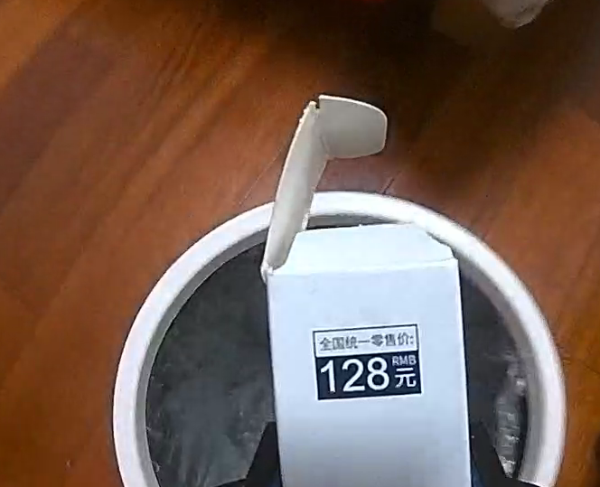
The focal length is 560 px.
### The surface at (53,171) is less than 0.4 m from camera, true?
no

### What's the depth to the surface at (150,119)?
0.613 m

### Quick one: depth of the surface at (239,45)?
0.646 m

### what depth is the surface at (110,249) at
0.569 m

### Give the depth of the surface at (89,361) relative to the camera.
0.536 m

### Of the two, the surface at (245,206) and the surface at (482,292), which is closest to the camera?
the surface at (482,292)

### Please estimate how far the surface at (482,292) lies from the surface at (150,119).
0.450 m

